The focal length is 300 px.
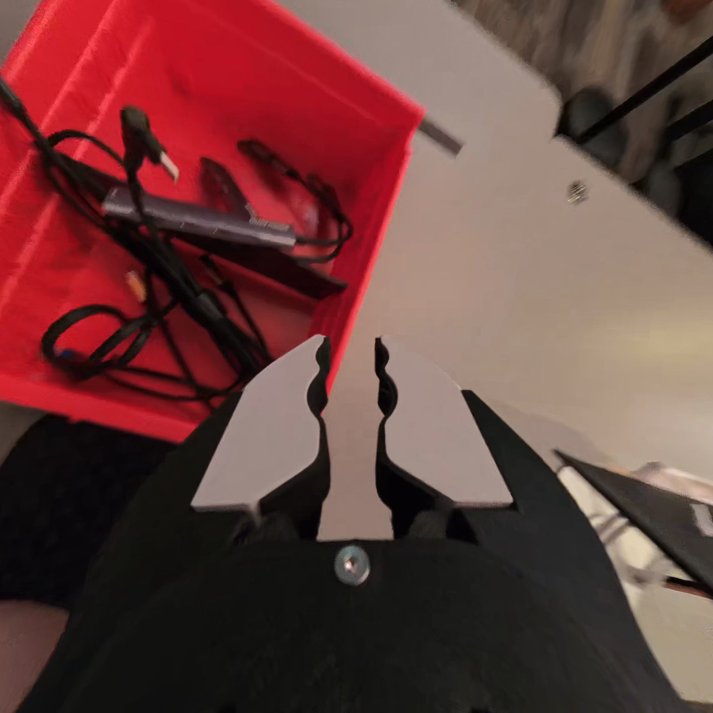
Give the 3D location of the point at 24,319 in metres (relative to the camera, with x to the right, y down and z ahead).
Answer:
(-0.226, -0.025, 0.203)

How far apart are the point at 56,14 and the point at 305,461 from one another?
0.884ft

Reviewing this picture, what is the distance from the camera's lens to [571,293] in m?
0.441

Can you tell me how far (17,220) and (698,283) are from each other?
2.959 feet

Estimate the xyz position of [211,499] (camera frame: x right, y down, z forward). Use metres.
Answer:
(-0.031, 0.031, 0.064)

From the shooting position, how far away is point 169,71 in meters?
0.247

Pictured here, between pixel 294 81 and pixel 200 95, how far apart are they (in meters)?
0.098

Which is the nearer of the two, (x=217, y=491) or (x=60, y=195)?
(x=217, y=491)

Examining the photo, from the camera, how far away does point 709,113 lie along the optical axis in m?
1.454

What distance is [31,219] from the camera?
0.185 m

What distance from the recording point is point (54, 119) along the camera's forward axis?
177 mm

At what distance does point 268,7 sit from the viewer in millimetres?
193

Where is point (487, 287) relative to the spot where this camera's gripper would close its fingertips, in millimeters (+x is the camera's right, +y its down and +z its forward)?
(163, -78, 222)

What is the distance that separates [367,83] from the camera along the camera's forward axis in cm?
21.6

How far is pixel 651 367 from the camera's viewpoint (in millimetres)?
490

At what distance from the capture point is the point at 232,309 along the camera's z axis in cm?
27.2

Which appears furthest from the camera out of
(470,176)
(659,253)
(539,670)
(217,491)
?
(659,253)

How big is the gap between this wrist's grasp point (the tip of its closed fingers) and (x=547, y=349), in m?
0.381

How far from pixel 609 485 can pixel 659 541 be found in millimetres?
58

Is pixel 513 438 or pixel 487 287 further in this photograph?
pixel 487 287

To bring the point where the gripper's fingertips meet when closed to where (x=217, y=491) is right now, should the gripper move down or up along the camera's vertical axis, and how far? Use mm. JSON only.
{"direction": "down", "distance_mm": 36}

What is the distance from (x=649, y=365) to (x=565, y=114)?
4.887 ft

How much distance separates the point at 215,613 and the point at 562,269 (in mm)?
528

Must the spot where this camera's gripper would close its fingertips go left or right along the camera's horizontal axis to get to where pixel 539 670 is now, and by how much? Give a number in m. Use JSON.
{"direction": "right", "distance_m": 0.026}

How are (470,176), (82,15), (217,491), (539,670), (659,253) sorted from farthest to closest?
(659,253) → (470,176) → (82,15) → (217,491) → (539,670)

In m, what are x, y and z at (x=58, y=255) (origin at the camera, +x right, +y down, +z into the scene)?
(-0.211, -0.071, 0.212)

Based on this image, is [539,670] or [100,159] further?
[100,159]
